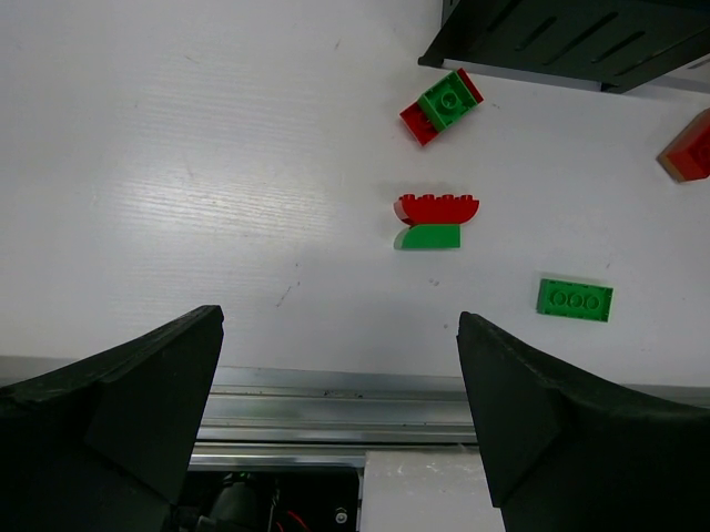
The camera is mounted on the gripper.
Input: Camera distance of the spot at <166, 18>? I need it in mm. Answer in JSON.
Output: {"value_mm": 338}
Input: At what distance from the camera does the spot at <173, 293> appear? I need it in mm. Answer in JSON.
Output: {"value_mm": 352}
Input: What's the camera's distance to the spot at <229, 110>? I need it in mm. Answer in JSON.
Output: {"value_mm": 348}
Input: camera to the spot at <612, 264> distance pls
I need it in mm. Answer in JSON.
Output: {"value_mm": 396}
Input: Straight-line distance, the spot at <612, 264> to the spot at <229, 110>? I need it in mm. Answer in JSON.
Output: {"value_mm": 362}
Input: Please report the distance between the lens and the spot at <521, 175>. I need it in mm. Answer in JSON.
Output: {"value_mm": 379}
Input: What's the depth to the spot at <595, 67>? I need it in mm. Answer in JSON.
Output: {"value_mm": 336}
